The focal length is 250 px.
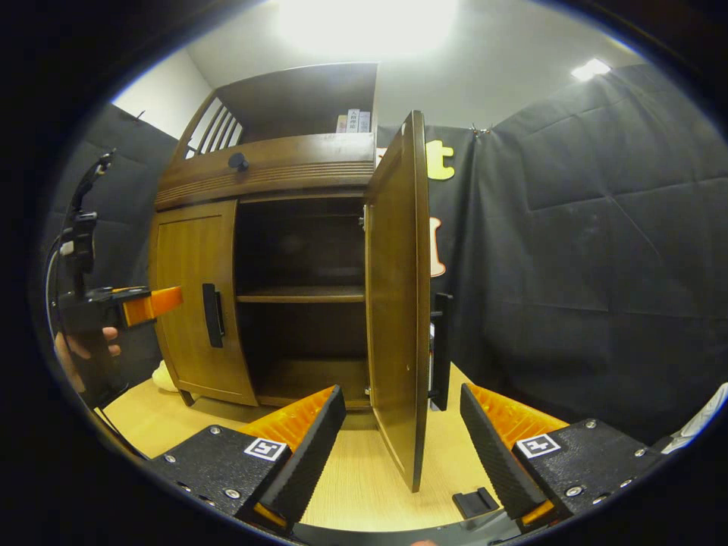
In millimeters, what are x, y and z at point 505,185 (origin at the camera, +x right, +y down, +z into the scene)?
(558, -414, 803)

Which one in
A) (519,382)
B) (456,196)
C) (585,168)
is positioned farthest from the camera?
(456,196)

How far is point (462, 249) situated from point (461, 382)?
69.8 cm

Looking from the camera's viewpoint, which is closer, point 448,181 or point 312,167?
point 312,167

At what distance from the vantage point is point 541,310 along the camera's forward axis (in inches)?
23.55

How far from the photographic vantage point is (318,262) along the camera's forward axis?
0.727m

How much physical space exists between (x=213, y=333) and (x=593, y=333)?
2.973 feet

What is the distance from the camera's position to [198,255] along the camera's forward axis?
440 millimetres

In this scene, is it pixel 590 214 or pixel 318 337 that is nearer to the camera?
pixel 590 214

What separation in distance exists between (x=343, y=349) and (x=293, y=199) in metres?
0.570

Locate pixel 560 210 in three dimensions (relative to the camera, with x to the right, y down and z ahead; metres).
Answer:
(0.592, -0.229, 0.540)

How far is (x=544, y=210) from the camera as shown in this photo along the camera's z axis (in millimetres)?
607

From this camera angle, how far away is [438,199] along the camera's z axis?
1097 mm

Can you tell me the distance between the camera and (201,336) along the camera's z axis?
0.443 m

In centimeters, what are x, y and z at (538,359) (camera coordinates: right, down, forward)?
(54.0, 31.5, 57.1)

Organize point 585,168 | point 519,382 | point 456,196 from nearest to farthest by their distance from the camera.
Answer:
point 585,168 < point 519,382 < point 456,196

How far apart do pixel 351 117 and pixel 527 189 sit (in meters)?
0.683

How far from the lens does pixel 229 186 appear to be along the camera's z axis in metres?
0.441

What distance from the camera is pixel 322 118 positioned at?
770 mm

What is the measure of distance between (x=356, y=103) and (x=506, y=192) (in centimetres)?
70.2

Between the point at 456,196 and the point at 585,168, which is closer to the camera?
the point at 585,168

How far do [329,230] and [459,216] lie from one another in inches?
27.21

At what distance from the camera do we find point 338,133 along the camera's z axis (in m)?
0.444
